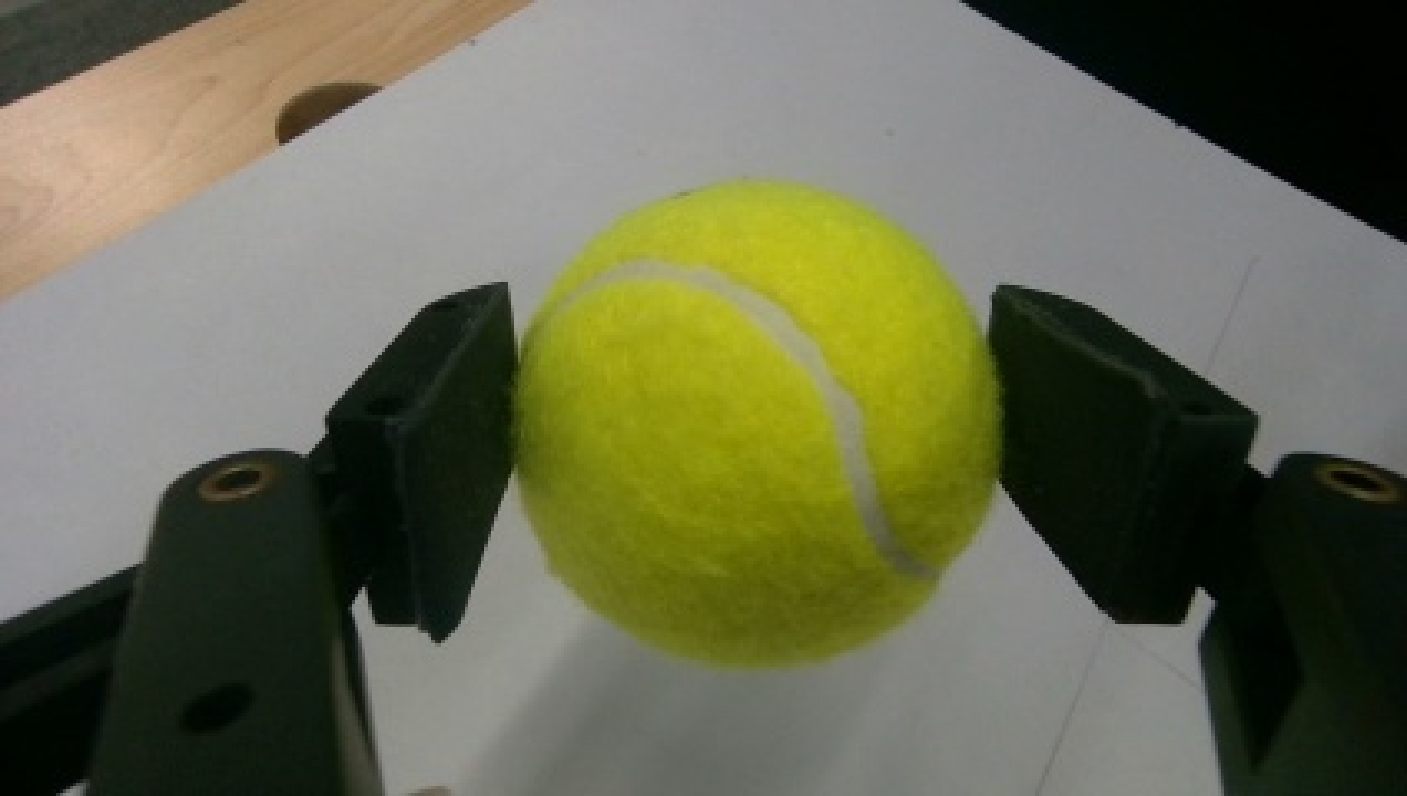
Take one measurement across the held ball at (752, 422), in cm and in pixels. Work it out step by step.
True size ~ 6.1 cm
Endpoints: (519, 422), (1000, 422)
Size in the image = 1000 - 519 = 481 px
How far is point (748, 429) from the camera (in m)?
0.072
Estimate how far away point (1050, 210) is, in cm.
29.2
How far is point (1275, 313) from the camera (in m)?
0.284
